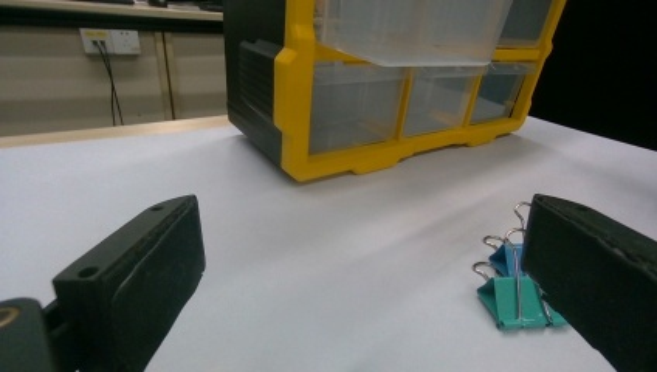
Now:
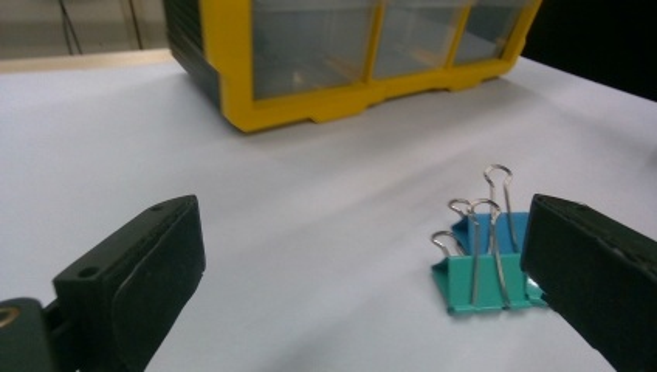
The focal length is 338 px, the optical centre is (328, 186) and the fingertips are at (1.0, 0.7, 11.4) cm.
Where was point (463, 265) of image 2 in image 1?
[506, 285]
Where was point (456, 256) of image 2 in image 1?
[499, 278]
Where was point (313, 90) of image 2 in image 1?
[354, 147]
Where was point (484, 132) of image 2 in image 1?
[505, 180]
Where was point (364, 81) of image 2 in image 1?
[396, 138]
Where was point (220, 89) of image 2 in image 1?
[282, 145]
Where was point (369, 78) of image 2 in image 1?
[400, 136]
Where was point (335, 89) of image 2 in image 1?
[372, 145]
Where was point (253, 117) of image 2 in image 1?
[307, 168]
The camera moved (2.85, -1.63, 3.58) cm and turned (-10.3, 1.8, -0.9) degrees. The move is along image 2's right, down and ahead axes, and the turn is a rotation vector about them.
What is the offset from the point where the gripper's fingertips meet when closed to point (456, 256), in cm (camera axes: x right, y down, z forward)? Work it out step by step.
Same point in image 1: (499, 278)
Lens distortion: small
Corrected for the turn = (499, 278) rotated by (10.3, -1.8, 0.9) degrees = (480, 217)
Shift in y = 217 - 256 = -39 px
Pixels from centre = 217 - 186 = 31 px
Depth = (focal length · move down - pixels from centre · move ahead) / shift = (338 · (-1.63) - 31 · 3.58) / (-39) = (-550.94 - 110.98) / (-39) = -661.92 / (-39) = 17.0 cm
Right of the camera = (x - centre x) · depth / focal length = (456 - 328) · 17.0 / 338 = 6.4 cm
Down from the camera = (y - centre y) · depth / focal length = (256 - 186) · 17.0 / 338 = 3.5 cm
Offset = (right, down, depth) - fingertips = (6.4, 3.5, 17.0) - (1.0, 0.7, 11.4) = (5.4, 2.8, 5.6) cm
Is that point where the fingertips would close? no
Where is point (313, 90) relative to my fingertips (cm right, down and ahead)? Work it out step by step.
Same point in image 1: (354, 147)
Lens distortion: small
Corrected for the turn = (354, 147) rotated by (10.3, -1.8, 0.9) degrees = (345, 84)
Shift in x = 345 - 313 = 32 px
Pixels from centre = 345 - 328 = 17 px
Depth = (focal length · move right - pixels from centre · move ahead) / shift = (338 · 2.85 - 17 · 3.58) / 32 = (963.3 - 60.86) / 32 = 902.44 / 32 = 28.2 cm
Right of the camera = (x - centre x) · depth / focal length = (313 - 328) · 28.2 / 338 = -1.3 cm
Down from the camera = (y - centre y) · depth / focal length = (90 - 186) · 28.2 / 338 = -8.0 cm
Offset = (right, down, depth) - fingertips = (-1.3, -8.0, 28.2) - (1.0, 0.7, 11.4) = (-2.3, -8.7, 16.8) cm
Is that point where the fingertips would close? no
